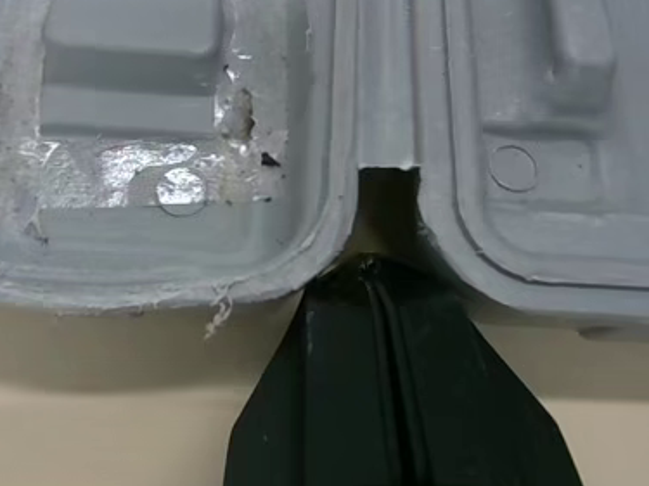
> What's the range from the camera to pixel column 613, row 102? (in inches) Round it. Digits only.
4
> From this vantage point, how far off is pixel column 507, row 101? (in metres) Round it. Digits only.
0.10
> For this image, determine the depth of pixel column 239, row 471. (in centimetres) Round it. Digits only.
6
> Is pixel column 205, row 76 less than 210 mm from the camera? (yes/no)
yes
